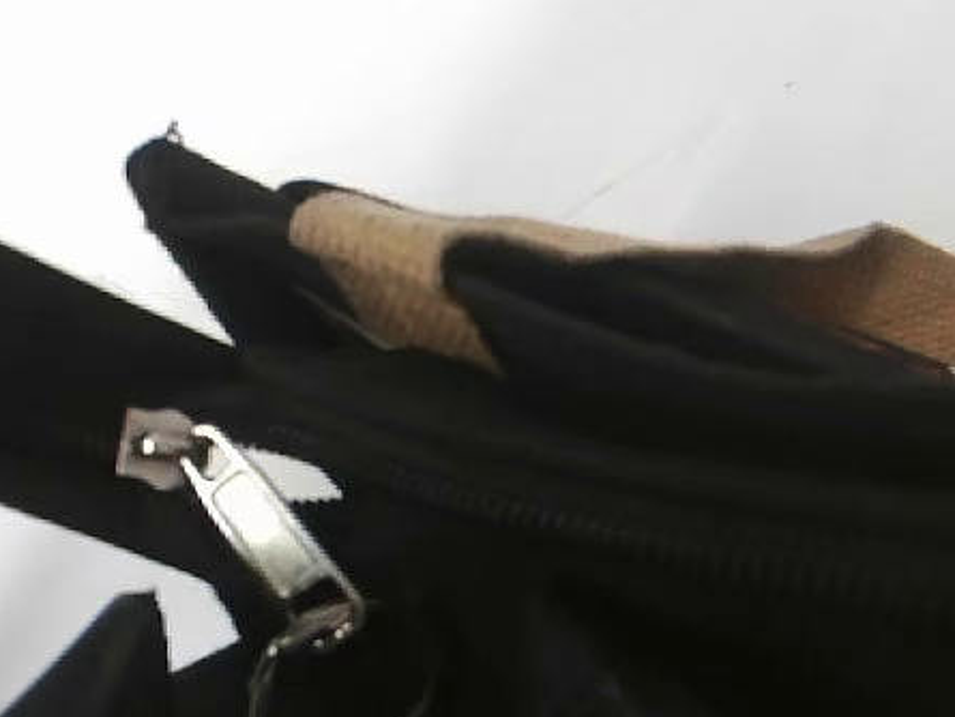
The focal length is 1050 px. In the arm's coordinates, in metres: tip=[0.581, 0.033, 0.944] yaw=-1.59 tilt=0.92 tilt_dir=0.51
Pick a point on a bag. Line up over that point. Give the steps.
Bag: at (634, 698)
Going straight down, the gripper lands at: (366, 679)
Error right in the picture ≈ 0.037 m
Error up in the picture ≈ -0.005 m
Picture right, in the arm's axes = (cos(yaw), sin(yaw)) = (cos(-1.59), sin(-1.59)) = (-0.019, -1.000)
Picture up, in the arm's axes = (-sin(yaw), cos(yaw)) = (1.000, -0.019)
Move = error right × picture right + error up × picture up = 0.037 × (-0.019, -1.000) + (-0.005) × (1.000, -0.019) = (-0.006, -0.037) m
New position = tip + move = (0.581, 0.033) + (-0.006, -0.037) = (0.575, -0.004) m
Distance to move = √((-0.006)² + (-0.037)²) = 0.037 m
Lined up before moving (within 0.02 m)? 0.037 ≥ 0.02, so no
